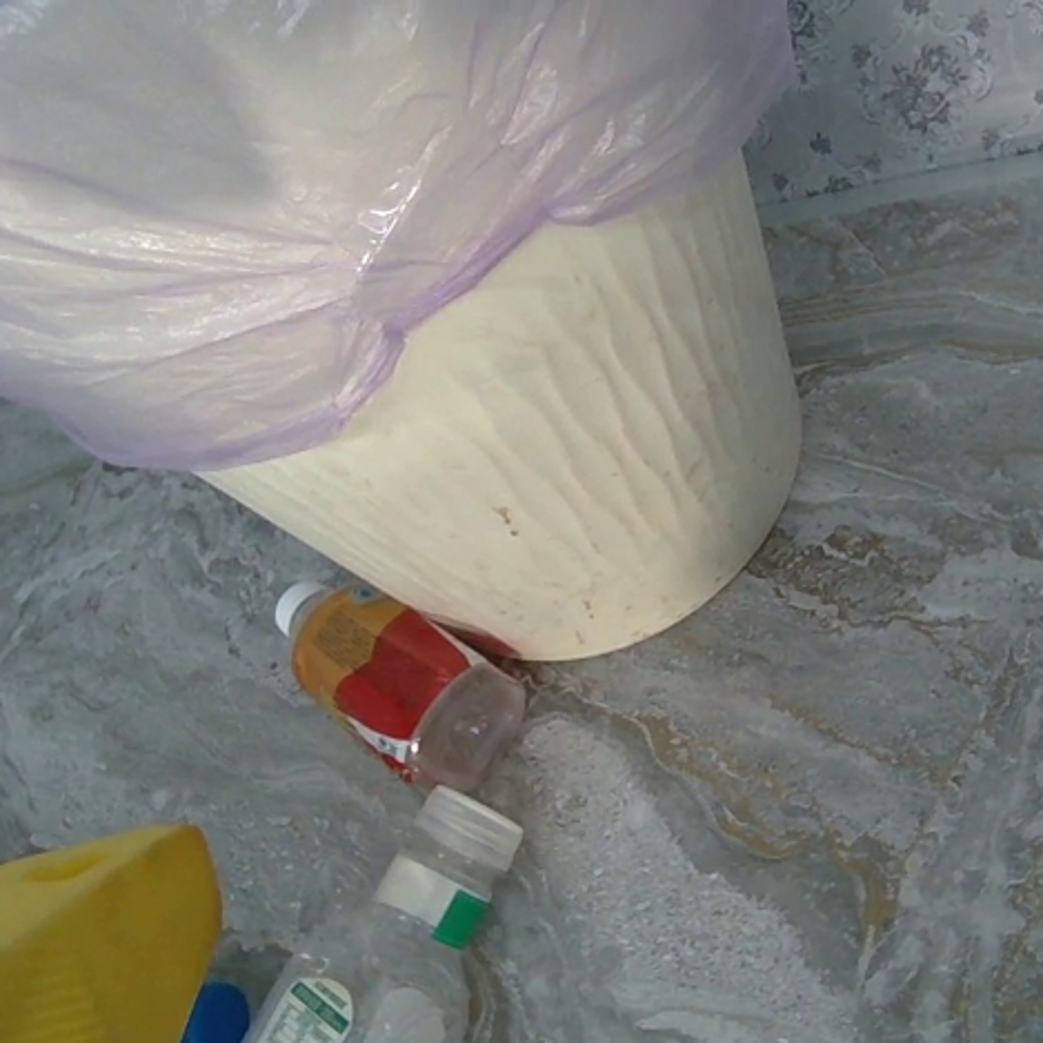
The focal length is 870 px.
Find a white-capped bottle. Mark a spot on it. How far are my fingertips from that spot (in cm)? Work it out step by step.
Where the fingertips would meet: at (646, 863), depth ≈ 9.3 cm
White-capped bottle: at (374, 995), depth ≈ 28.9 cm
Forward = object depth − fingertip depth = 28.9 − 9.3 = 19.6 cm
Right of the fingertips ≈ -8.9 cm
Down from the fingertips ≈ 11.9 cm
Distance = √(forward² + right² + down²) = √(19.6² + (-8.9)² + 11.9²) = 24.6 cm
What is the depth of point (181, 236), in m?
0.168
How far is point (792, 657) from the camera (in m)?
0.356
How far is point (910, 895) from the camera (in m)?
0.296
